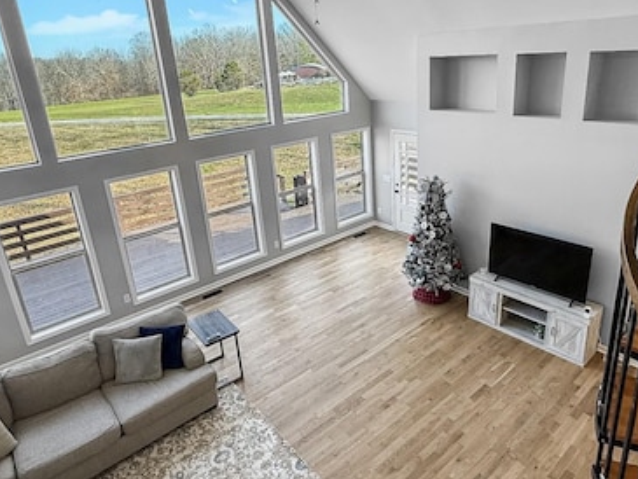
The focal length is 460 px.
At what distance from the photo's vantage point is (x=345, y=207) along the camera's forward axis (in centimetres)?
837

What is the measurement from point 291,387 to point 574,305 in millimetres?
3082

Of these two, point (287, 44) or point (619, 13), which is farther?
point (287, 44)

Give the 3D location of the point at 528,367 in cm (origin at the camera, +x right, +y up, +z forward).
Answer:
(222, -133, 479)

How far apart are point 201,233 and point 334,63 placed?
3.41m

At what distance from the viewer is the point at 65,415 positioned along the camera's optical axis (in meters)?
4.11

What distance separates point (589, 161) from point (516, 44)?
1451mm

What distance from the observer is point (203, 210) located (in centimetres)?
642

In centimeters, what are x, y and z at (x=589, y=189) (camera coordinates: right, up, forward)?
(280, 53, 449)

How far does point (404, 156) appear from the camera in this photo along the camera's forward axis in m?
7.75

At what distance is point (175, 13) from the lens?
5.60 m

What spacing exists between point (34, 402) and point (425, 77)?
5309 millimetres

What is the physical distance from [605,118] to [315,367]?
4023 millimetres

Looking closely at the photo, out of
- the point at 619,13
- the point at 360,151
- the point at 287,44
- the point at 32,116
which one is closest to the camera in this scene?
the point at 619,13

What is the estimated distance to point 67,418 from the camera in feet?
13.4

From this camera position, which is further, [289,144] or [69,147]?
[289,144]

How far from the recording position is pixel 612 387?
206 cm

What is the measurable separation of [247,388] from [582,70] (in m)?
4.60

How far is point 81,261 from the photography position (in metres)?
6.44

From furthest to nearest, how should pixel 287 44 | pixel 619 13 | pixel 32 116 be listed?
pixel 287 44 > pixel 32 116 > pixel 619 13

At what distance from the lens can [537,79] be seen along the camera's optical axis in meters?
4.88

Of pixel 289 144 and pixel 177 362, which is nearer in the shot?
pixel 177 362

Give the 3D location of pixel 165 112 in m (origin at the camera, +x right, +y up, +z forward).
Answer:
(-1.93, 1.64, 5.85)
